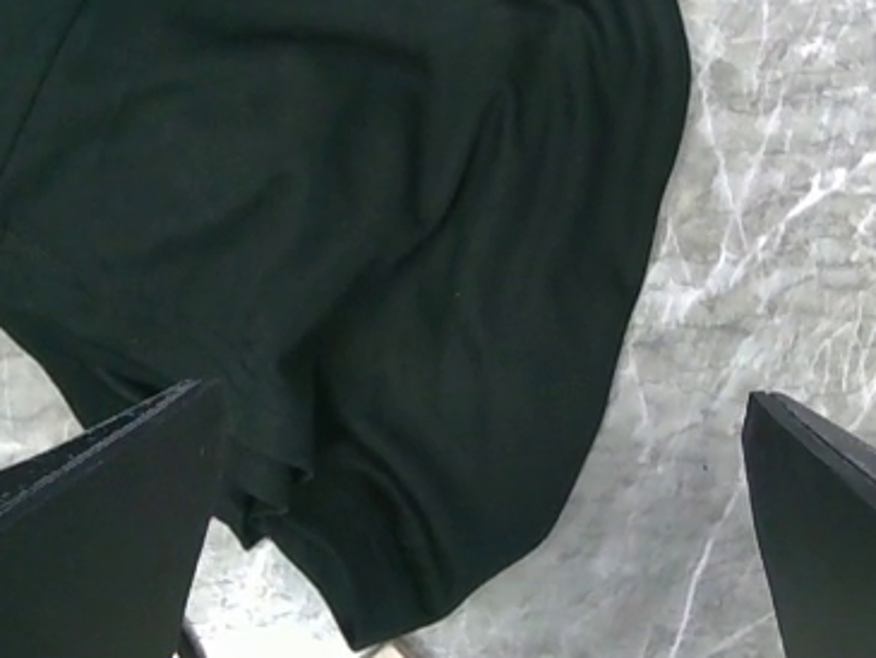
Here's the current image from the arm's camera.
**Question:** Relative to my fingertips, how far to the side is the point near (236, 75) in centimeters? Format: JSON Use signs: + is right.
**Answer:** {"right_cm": -8.2}

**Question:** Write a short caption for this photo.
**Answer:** Dark fabric on a marbled surface

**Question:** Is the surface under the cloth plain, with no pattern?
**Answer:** No, it has a veined, marble-like pattern.

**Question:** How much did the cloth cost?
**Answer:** I can't tell what the cloth cost from a photo.

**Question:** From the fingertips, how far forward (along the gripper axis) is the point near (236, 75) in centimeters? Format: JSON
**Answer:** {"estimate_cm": 14.8}

